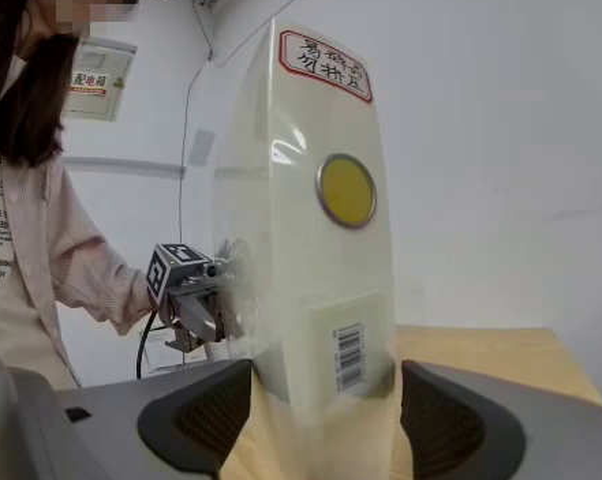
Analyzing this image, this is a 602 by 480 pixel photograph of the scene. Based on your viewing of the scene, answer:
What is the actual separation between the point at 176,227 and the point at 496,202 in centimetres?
116.9

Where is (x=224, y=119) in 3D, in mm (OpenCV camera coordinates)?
(-350, -542, 851)

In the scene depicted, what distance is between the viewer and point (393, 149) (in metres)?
0.446

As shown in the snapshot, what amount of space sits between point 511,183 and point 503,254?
0.480 ft

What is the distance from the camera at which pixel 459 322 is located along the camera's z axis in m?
0.363

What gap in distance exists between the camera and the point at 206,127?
92.8cm

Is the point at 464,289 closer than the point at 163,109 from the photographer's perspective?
Yes

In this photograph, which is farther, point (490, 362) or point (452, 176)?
point (452, 176)

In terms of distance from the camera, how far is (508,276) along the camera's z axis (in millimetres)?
294

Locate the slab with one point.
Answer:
(325, 261)

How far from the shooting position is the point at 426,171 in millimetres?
402

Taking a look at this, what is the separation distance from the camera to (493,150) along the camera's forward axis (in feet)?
0.992

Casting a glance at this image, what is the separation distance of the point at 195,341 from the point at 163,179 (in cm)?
90.0

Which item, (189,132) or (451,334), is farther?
(189,132)

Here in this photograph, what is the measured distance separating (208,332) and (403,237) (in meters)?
0.430

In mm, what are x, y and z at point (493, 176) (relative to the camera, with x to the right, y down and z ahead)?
(384, -138, 308)

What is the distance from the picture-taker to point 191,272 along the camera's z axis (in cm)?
30.2

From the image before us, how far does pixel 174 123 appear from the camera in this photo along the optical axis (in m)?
0.895
